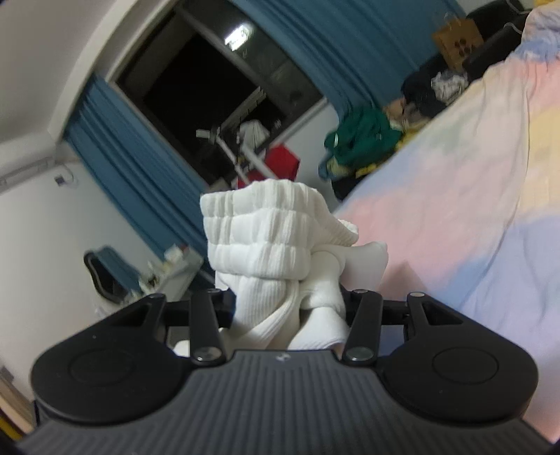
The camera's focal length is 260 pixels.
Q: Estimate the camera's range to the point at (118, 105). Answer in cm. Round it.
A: Close to 171 centimetres.
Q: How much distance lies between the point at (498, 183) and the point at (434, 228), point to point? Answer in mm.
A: ~137 millimetres
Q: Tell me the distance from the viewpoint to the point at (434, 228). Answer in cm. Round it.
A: It's about 37 centimetres away.
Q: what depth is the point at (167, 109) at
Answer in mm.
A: Around 1960 millimetres.
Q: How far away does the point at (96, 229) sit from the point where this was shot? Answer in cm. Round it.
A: Maybe 176 centimetres.
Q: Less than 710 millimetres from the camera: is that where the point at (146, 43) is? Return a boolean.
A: false
